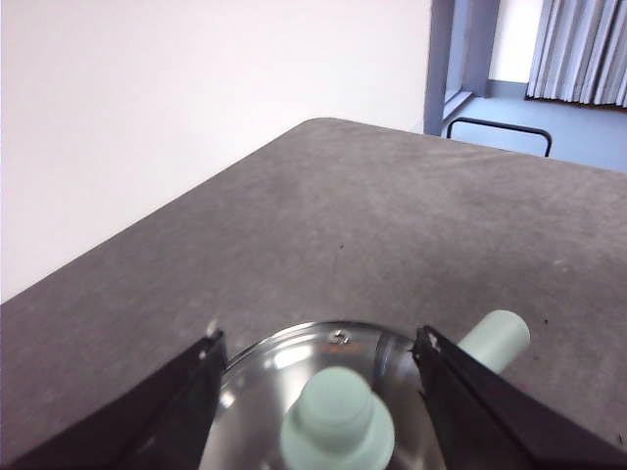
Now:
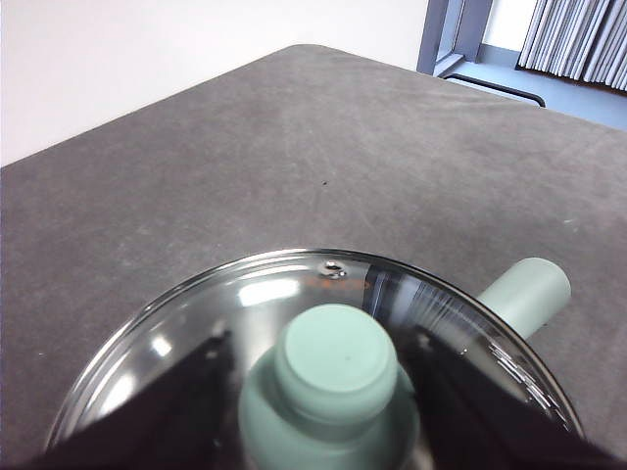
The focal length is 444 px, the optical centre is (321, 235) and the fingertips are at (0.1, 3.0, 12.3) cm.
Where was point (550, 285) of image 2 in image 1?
[511, 333]
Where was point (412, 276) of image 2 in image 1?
[397, 337]
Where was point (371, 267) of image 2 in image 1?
[367, 332]
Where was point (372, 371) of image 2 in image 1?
[356, 408]
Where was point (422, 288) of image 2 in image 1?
[406, 347]
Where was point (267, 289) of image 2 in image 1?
[294, 354]
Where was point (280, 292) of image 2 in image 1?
[303, 356]
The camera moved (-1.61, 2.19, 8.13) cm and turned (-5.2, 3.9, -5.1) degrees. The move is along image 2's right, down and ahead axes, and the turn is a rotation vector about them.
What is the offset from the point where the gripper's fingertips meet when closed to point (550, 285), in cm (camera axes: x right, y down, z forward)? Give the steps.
Match in image 1: (511, 333)
Lens distortion: small
Corrected for the turn = (511, 333) rotated by (5.2, -3.9, 5.1) degrees = (466, 304)
Parallax in x = 466 − 550 = -84 px
Pixels from centre = 466 − 321 = 145 px
Depth = (focal length × move right − pixels from centre × move ahead) / parallax = (444 × (-1.61) − 145 × 8.13) / (-84) = (-714.84 − 1178.85) / (-84) = -1893.69 / (-84) = 22.5 cm
Right of the camera = (x − centre x) × depth / focal length = (550 − 321) × 22.5 / 444 = 11.6 cm
Down from the camera = (y − centre y) × depth / focal length = (285 − 235) × 22.5 / 444 = 2.5 cm
From the fingertips = (right, down, depth) − fingertips = (11.6, 2.5, 22.5) − (0.1, 3.0, 12.3) = (11.5, -0.5, 10.2) cm
Between the fingers? no
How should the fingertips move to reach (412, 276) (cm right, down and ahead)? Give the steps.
Match in image 1: (397, 337)
Lens distortion: small
Corrected for the turn = (397, 337) rotated by (5.2, -3.9, 5.1) degrees = (358, 300)
Parallax in x = 358 − 412 = -54 px
Pixels from centre = 358 − 321 = 37 px
Depth = (focal length × move right − pixels from centre × move ahead) / parallax = (444 × (-1.61) − 37 × 8.13) / (-54) = (-714.84 − 300.81) / (-54) = -1015.65 / (-54) = 18.8 cm
Right of the camera = (x − centre x) × depth / focal length = (412 − 321) × 18.8 / 444 = 3.9 cm
Down from the camera = (y − centre y) × depth / focal length = (276 − 235) × 18.8 / 444 = 1.7 cm
From the fingertips = (right, down, depth) − fingertips = (3.9, 1.7, 18.8) − (0.1, 3.0, 12.3) = (3.8, -1.3, 6.5) cm
Between the fingers? no
